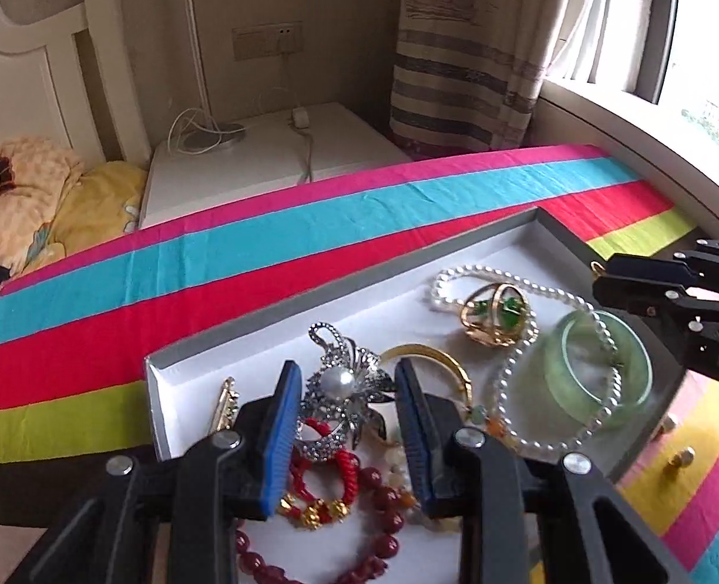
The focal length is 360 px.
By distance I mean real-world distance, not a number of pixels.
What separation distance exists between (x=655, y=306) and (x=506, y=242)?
0.448ft

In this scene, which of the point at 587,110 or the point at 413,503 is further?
the point at 587,110

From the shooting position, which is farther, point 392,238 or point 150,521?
point 392,238

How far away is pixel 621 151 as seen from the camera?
0.414 meters

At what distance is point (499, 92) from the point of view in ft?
1.957

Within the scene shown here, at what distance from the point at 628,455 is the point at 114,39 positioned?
39.46 inches

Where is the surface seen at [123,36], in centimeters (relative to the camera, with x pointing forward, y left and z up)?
(53.6, 53.4, 57.9)

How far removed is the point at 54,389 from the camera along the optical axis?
17.3 cm

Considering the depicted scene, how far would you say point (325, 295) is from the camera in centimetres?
20.0

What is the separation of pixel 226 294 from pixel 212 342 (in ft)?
0.205

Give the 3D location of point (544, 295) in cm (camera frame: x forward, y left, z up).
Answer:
(21.4, -12.0, -0.3)

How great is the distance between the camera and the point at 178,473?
0.207ft

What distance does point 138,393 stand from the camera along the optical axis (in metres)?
0.180

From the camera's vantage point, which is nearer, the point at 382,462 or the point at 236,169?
the point at 382,462

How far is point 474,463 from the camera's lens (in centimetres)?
7.2

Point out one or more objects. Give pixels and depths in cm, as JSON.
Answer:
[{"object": "pearl brooch", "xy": [340, 395], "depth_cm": 11.5}]

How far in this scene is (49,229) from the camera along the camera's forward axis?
528 mm

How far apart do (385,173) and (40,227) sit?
26.52 inches
